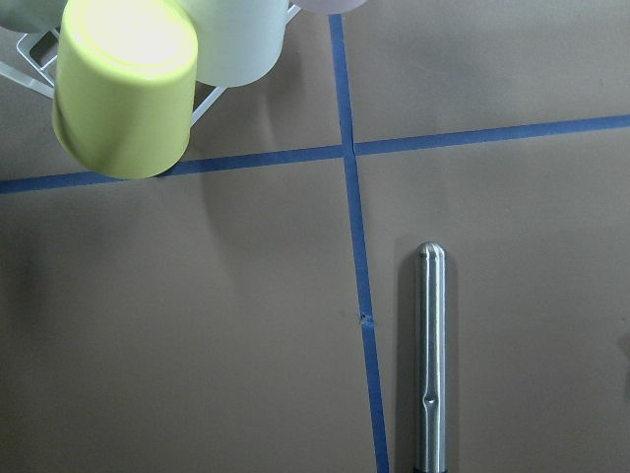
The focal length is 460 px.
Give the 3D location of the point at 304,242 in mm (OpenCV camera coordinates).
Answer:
(-8, 3, 357)

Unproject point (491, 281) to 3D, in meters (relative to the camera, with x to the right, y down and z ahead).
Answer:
(0.139, 0.033, 0.362)

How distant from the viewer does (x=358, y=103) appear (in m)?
0.355

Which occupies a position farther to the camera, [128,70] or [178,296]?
[178,296]

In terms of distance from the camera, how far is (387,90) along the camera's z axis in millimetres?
355

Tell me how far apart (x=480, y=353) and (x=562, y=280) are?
8.7cm

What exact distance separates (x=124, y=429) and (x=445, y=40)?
0.393m

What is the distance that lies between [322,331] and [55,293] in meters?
0.209

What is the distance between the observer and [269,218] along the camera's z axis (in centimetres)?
35.6

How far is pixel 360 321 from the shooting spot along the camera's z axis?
36.1cm

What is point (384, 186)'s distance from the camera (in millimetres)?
358

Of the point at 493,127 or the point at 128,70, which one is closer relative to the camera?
the point at 128,70

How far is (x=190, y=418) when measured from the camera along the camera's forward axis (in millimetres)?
359

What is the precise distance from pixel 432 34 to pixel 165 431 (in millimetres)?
372

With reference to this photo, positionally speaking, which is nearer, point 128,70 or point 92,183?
point 128,70

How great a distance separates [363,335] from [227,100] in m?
0.211

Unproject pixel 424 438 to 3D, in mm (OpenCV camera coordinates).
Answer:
(82, 150, 346)

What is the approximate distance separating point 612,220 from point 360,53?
0.239 m

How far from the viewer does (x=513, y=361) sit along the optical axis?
0.365 meters

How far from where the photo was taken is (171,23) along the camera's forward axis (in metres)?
0.210

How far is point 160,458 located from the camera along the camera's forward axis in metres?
0.360
